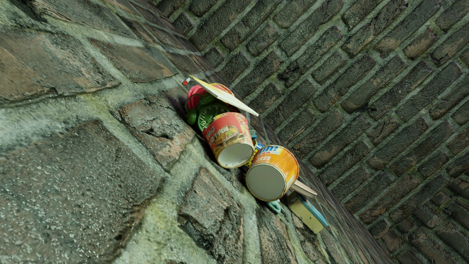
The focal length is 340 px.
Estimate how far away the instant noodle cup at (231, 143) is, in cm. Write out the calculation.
Edge pixels: (216, 115), (244, 165)
True size ~ 16.0 cm
Size in pixels = sqrt((244 - 216)**2 + (165 - 115)**2) = 57 px
Distance from the camera = focal length * true size / size in pixels = 340 * 16.0 / 57 = 95.4 cm
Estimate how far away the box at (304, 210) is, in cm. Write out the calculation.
Edge pixels: (289, 194), (322, 229)
True size ~ 18.1 cm
Size in pixels = sqrt((322 - 289)**2 + (229 - 194)**2) = 48 px
Distance from the camera = focal length * true size / size in pixels = 340 * 18.1 / 48 = 128.2 cm
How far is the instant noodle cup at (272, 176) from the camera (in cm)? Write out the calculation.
Edge pixels: (288, 150), (253, 195)
True size ~ 16.8 cm
Size in pixels = sqrt((288 - 253)**2 + (195 - 150)**2) = 57 px
Distance from the camera = focal length * true size / size in pixels = 340 * 16.8 / 57 = 100.2 cm
